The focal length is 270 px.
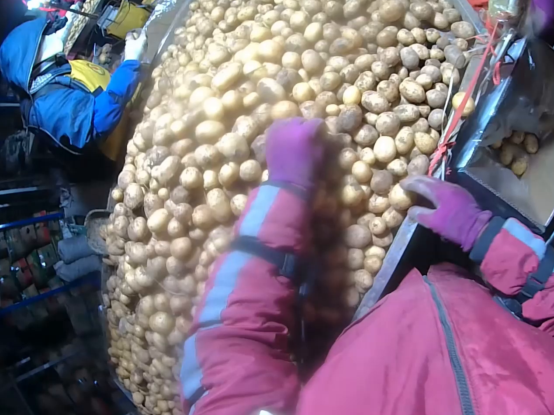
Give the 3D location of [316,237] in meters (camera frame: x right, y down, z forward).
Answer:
(0.073, 0.055, 0.491)

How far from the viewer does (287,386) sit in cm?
23.7

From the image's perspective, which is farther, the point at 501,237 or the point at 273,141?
the point at 273,141

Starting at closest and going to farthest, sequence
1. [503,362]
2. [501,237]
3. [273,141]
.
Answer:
[503,362], [501,237], [273,141]

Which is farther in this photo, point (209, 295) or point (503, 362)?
point (209, 295)

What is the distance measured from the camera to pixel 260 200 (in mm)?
363

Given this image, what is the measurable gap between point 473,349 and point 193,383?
0.891ft

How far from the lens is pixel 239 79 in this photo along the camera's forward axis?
50.4 centimetres

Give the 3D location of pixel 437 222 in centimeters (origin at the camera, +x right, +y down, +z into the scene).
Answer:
(22.6, 1.8, 33.2)

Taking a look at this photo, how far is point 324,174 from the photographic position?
0.467 meters

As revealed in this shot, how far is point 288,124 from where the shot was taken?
41.3cm

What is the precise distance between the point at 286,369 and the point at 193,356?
104 millimetres

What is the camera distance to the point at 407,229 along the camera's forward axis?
1.442 ft

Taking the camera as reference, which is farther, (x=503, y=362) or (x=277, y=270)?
(x=277, y=270)

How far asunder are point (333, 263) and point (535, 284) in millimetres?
364

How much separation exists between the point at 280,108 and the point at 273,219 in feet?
0.739

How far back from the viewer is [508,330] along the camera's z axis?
15.2 centimetres

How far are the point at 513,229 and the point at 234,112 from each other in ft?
1.724

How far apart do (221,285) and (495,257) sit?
34.5 centimetres

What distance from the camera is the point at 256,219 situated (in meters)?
0.351

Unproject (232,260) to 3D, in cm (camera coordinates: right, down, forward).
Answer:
(-5.7, 6.5, 33.1)

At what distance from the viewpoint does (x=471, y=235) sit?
28.7 cm

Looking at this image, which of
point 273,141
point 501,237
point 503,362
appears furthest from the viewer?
point 273,141
